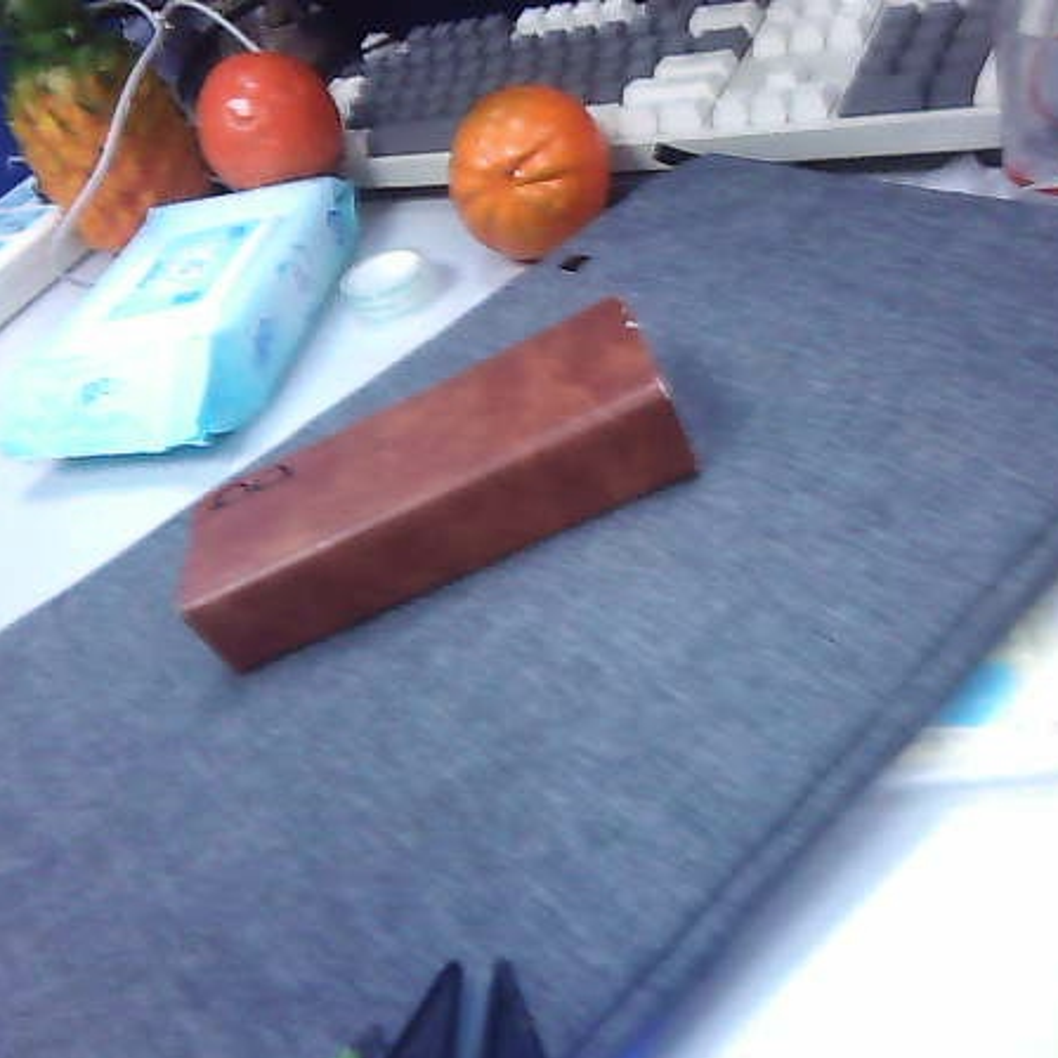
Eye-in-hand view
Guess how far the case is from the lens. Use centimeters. 31.9 centimetres
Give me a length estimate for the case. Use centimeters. 16.0 centimetres
